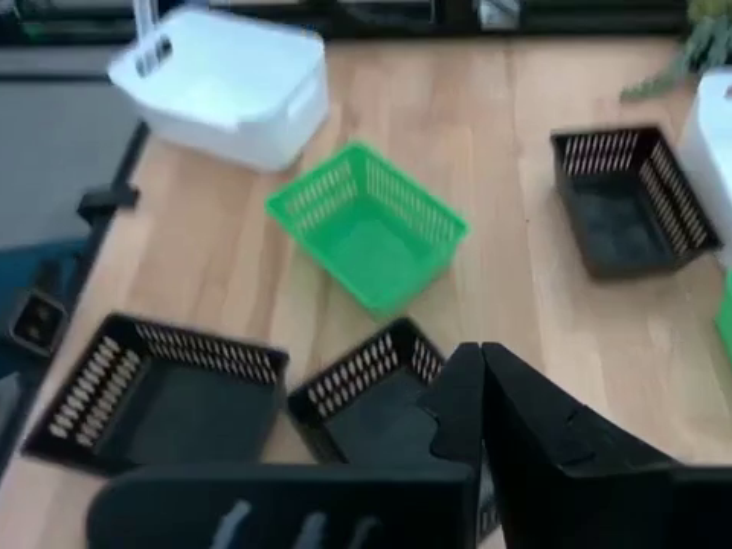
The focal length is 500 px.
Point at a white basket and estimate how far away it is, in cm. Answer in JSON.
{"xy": [220, 75], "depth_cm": 55.2}
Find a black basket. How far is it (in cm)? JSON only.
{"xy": [170, 397], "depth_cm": 38.8}
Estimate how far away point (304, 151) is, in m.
0.526
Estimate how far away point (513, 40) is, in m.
0.622
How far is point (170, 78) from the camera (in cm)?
53.0
